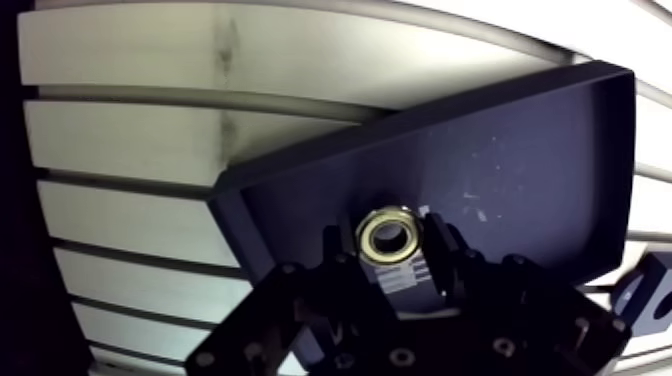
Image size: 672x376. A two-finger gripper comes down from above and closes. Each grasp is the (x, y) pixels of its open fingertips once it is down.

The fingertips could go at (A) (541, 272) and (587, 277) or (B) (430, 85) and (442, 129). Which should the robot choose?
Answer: B

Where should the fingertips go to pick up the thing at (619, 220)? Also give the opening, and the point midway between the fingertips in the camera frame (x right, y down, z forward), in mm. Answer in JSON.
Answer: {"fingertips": [[425, 81], [439, 135]], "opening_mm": 26, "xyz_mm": [49, -36, 161]}

